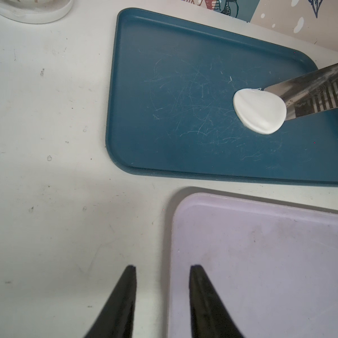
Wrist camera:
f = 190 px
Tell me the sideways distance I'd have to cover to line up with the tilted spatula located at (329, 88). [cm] 22.6 right
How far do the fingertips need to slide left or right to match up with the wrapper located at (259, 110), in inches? 5.4 right
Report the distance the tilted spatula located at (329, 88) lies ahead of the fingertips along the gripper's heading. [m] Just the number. 0.212
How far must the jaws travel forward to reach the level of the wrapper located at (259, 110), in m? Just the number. 0.213
